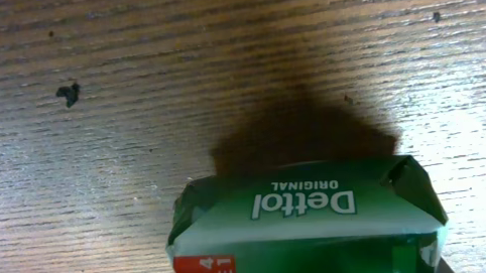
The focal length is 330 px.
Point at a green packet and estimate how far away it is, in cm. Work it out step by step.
Position in the image: (307, 243)
Edge pixels: (168, 239), (444, 239)
Size in the image = 444 − 168 = 276 px
Physical size ≈ 5.3 cm
Depth = focal length × physical size ÷ size in the image = 330 × 5.3 ÷ 276 = 6.3 cm
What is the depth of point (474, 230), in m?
0.10
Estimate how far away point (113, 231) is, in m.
0.10
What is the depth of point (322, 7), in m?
0.06
